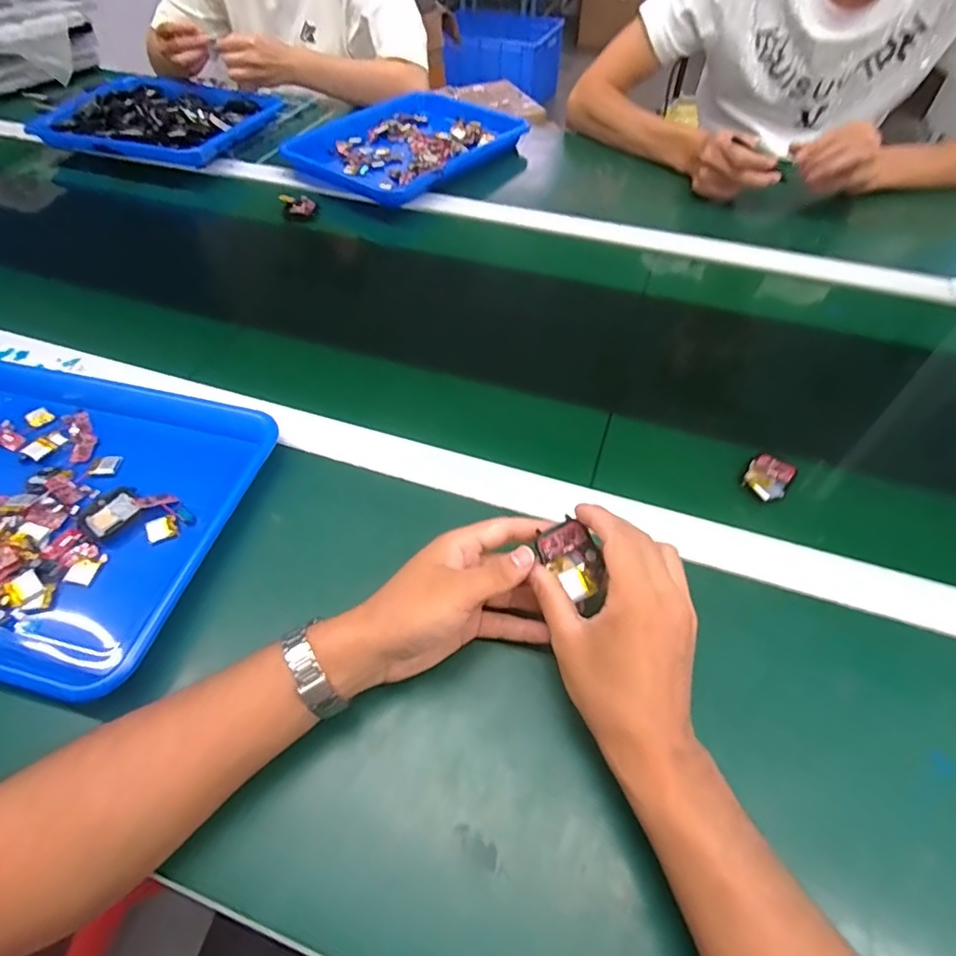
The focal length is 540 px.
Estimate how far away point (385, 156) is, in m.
0.797
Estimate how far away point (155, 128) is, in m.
0.825
